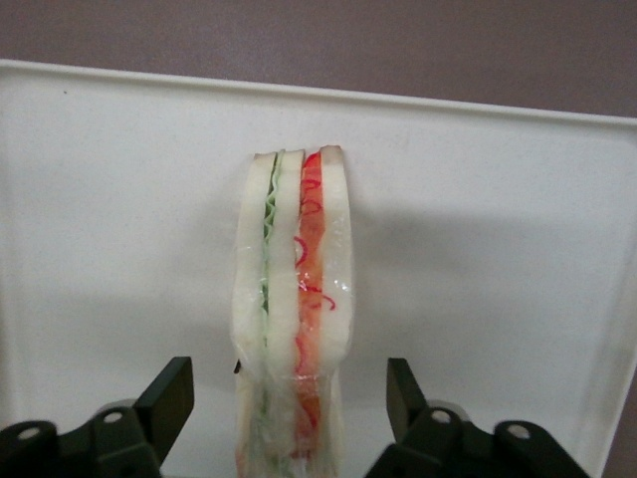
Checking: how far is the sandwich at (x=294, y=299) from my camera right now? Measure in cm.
about 14.8 cm
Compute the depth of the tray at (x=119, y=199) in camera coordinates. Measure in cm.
about 21.1 cm
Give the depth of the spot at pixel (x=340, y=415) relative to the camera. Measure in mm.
about 237 mm
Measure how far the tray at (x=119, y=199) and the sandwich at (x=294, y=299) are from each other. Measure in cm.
about 12.6 cm
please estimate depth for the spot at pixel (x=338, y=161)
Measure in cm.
about 19.2 cm
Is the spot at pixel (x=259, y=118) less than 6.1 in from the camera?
no
